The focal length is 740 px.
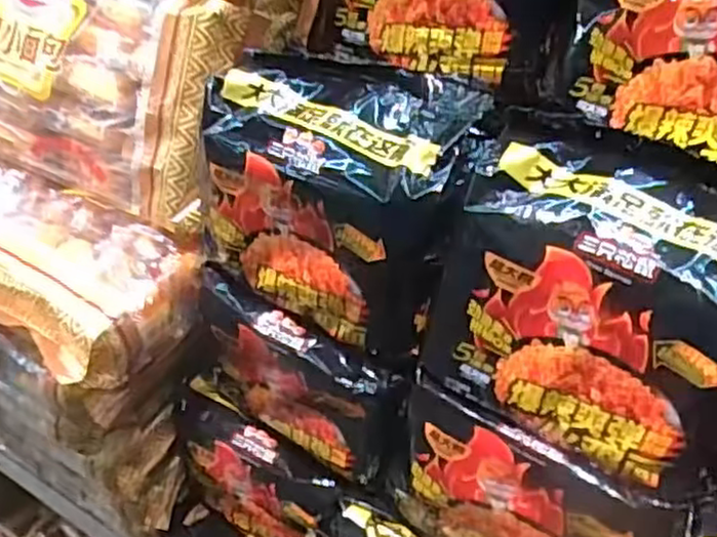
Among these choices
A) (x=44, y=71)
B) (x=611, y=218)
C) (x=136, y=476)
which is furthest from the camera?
(x=136, y=476)

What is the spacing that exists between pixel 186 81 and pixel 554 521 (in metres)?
0.42

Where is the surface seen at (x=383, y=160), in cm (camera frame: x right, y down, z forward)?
(1.6, -7.2, 49.0)

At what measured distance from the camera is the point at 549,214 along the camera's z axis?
44.3cm

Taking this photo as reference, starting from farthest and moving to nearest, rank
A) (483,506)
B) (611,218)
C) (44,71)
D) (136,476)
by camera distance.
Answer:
(136,476)
(44,71)
(483,506)
(611,218)

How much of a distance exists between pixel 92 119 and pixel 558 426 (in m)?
0.45

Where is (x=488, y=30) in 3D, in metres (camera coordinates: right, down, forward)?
(0.096, -0.176, 0.544)

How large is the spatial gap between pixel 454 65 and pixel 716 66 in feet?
0.60

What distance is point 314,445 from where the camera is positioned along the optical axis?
1.997ft

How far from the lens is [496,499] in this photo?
0.51 m

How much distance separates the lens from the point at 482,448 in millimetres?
506

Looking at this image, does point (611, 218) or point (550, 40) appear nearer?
point (611, 218)

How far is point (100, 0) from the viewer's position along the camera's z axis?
62.5 cm

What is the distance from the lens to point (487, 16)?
0.54m

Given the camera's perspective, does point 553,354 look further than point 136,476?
No

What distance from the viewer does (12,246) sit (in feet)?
2.05

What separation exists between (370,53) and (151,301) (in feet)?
0.89

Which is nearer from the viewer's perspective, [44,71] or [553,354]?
[553,354]

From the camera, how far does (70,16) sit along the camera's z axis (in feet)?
2.06

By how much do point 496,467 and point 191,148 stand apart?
1.109 ft

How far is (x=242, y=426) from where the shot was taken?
26.41 inches

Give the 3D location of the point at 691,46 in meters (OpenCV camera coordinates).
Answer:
(0.219, -0.146, 0.483)

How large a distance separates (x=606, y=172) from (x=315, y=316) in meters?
0.24
